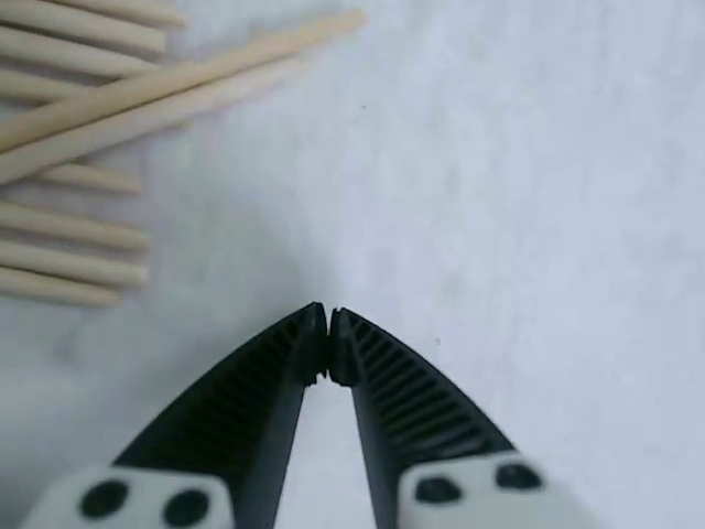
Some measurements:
**distance from camera to the point at column 118, row 41?**
0.122 metres

**Find the distance between the point at column 642, row 185 and the point at column 360, row 164.**
0.101 metres

**Could you work out the distance between the point at column 530, row 344 and the point at column 79, row 97?**
0.152 metres

**What distance separates the point at column 118, row 41 from the point at column 130, row 359?**
0.082 metres

**What's the extra depth of the point at column 642, row 185 beyond the point at column 79, row 97?**
0.055 metres

